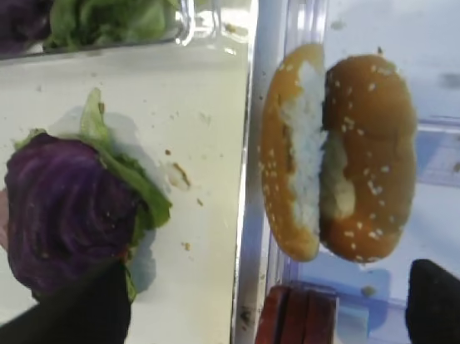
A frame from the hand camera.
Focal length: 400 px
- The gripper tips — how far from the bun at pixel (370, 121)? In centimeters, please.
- About 7.2 cm.
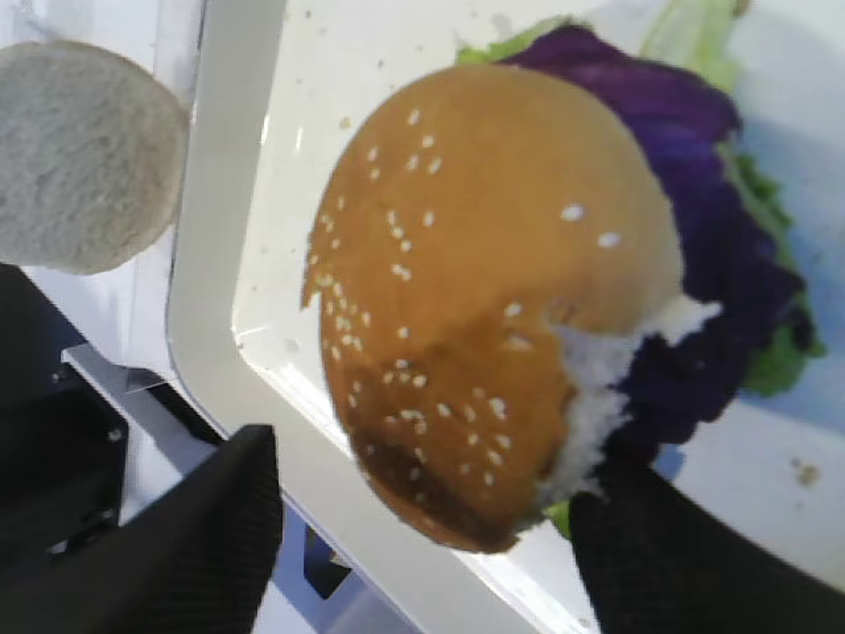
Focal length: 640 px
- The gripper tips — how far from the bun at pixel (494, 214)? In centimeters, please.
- About 5.5 cm.
